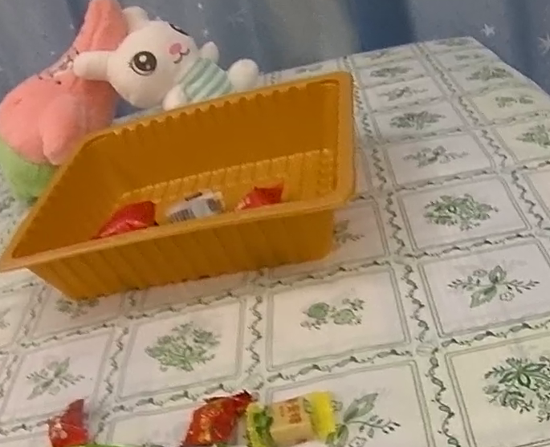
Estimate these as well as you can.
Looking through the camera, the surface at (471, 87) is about 23.8in away.
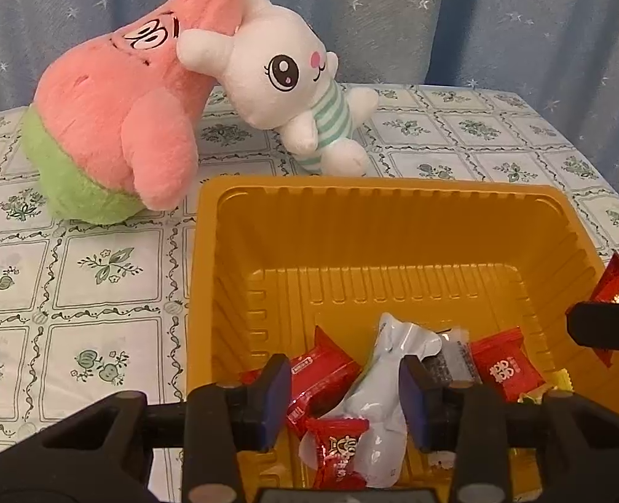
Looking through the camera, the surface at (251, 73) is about 12.5in away.
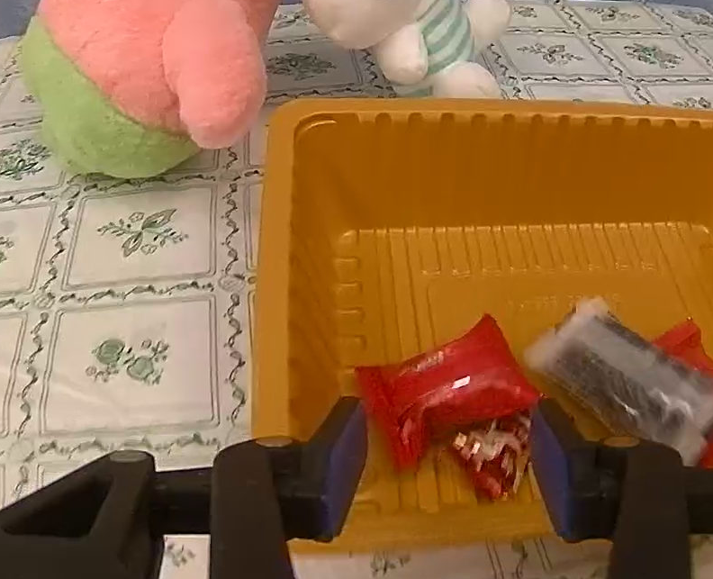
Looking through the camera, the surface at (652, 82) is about 18.5in away.
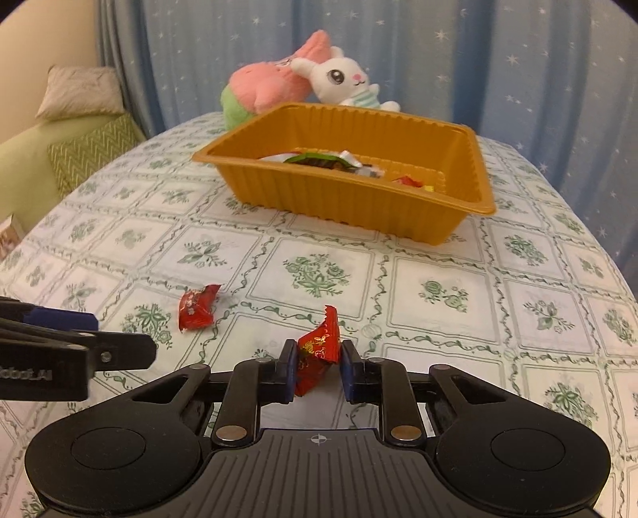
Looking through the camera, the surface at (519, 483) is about 1.4in away.
